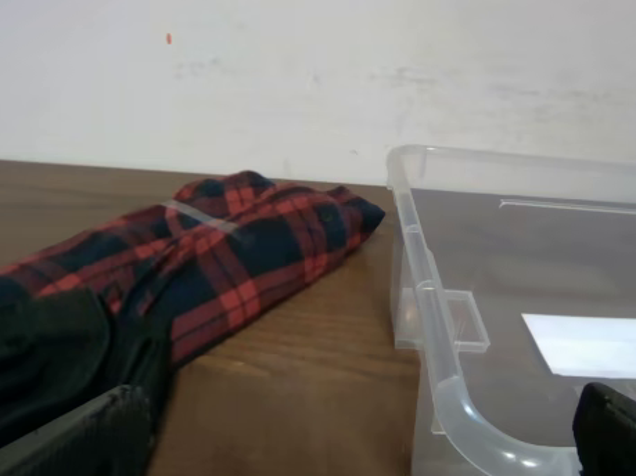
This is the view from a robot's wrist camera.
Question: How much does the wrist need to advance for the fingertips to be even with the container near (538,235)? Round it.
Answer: 11 in

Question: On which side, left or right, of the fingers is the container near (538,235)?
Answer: Right

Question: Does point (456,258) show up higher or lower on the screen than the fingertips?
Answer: Higher

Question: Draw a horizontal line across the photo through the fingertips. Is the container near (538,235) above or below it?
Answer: Above

